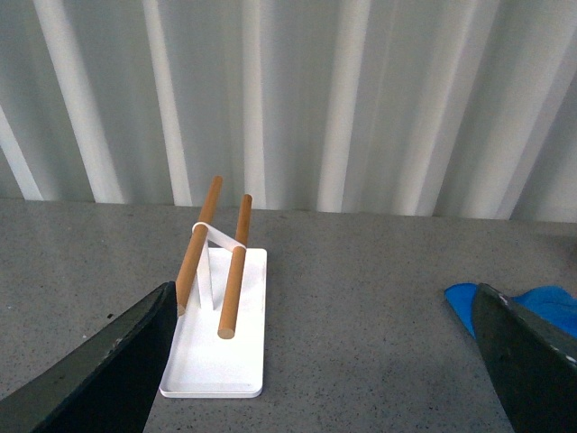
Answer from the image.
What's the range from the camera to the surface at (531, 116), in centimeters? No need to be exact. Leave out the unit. 59
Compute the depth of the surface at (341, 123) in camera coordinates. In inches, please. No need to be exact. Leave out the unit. 24
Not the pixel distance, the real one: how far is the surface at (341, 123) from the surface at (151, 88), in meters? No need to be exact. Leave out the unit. 0.32
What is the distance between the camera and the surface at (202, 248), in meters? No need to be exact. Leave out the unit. 0.36
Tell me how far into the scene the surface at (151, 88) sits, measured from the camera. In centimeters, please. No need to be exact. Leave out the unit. 59
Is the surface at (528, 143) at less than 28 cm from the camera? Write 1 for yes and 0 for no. 0
